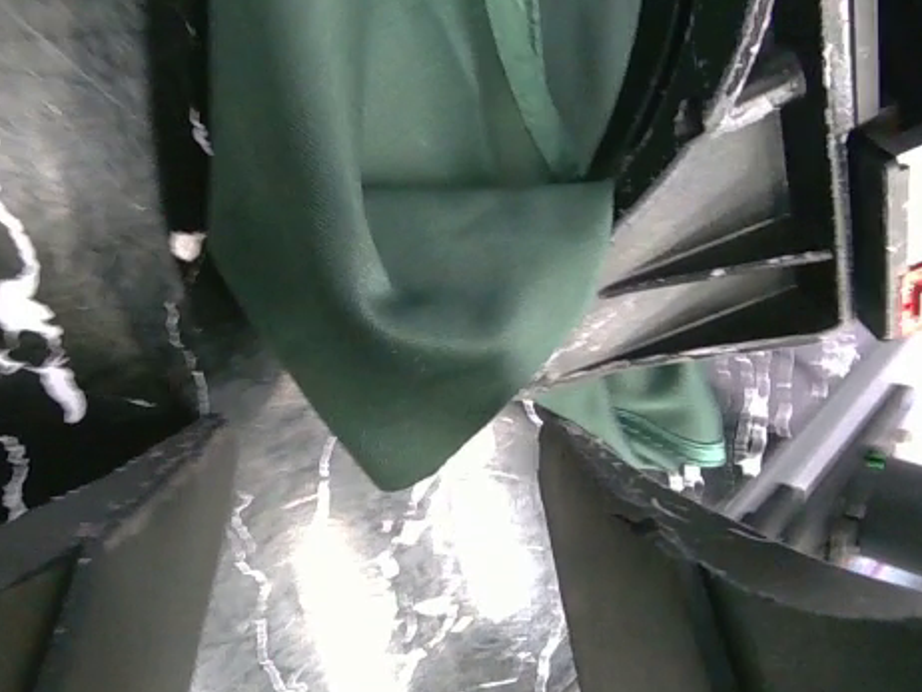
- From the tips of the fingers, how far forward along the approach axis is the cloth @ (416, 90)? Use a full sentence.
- The cloth lies ahead of the gripper tips, along the gripper axis, by 6.2 centimeters.
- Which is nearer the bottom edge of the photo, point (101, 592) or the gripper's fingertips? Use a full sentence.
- Point (101, 592) is closer to the bottom edge than the gripper's fingertips.
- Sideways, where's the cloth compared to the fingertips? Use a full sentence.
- Measured sideways from the fingers, the position of the cloth is 0.6 centimeters right.
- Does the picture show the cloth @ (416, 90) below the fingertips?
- No.
